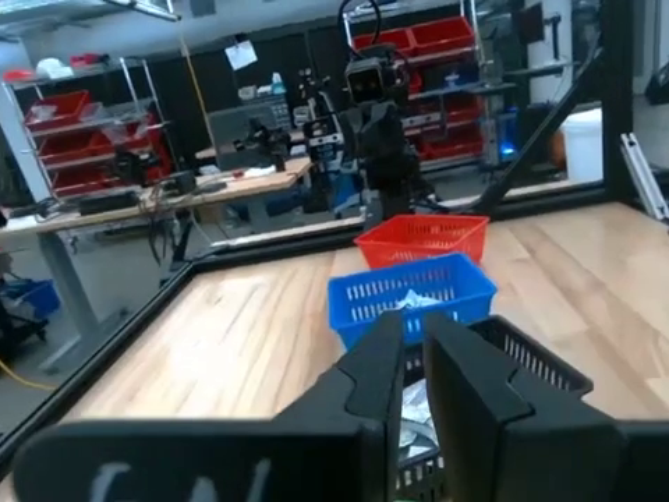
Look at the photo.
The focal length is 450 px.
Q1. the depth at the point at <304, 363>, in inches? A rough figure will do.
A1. It's 18 inches away.

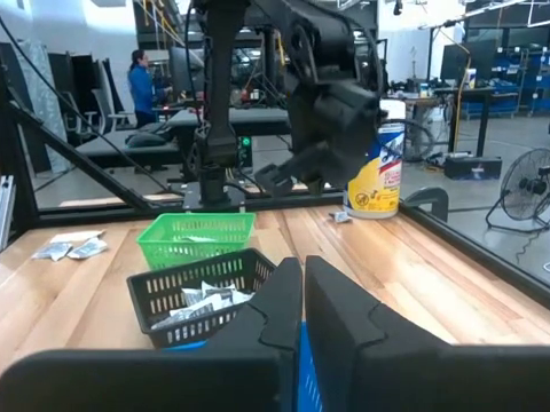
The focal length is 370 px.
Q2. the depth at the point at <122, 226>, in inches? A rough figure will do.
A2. It's 28 inches away.

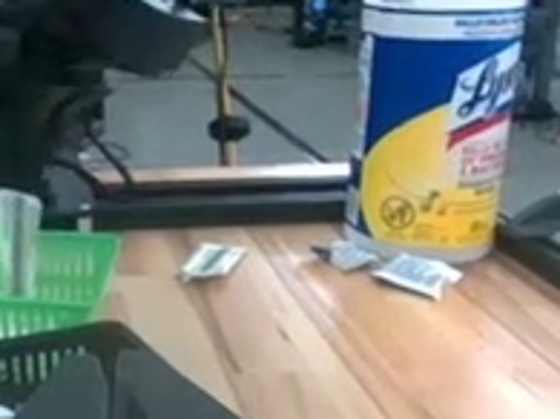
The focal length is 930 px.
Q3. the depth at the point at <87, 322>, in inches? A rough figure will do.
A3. It's 18 inches away.

